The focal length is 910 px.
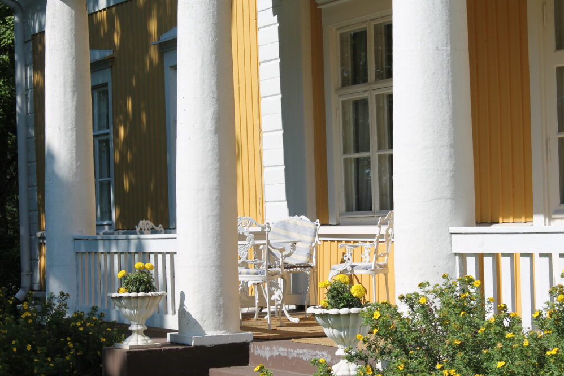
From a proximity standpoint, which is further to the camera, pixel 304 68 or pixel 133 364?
pixel 304 68

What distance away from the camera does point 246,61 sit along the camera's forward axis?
968 centimetres

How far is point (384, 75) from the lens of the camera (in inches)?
338

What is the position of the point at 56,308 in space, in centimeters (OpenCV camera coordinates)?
(-191, 103, 769)

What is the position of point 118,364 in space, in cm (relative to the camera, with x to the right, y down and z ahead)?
(-115, 124, 636)

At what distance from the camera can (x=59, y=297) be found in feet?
27.9

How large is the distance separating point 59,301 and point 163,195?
322 centimetres

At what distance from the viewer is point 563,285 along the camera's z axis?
4506mm

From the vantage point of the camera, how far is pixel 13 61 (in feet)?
63.6

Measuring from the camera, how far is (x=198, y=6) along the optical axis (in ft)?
20.9

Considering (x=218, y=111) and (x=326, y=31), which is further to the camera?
(x=326, y=31)

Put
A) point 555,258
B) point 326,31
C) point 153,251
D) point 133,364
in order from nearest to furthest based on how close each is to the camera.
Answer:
1. point 555,258
2. point 133,364
3. point 153,251
4. point 326,31

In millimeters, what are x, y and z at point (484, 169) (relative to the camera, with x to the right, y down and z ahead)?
(1647, -152, 7444)

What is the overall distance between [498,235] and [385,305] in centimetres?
95

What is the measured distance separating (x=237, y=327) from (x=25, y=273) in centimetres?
749

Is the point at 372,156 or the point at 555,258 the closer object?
the point at 555,258

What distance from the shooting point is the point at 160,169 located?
36.1 feet

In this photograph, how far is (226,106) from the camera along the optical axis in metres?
6.41

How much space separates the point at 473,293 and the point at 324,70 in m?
4.74

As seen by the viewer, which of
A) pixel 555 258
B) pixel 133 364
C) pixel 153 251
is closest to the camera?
pixel 555 258

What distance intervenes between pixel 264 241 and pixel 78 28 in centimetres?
269

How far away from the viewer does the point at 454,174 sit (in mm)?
5148

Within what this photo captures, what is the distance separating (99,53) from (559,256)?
853 centimetres
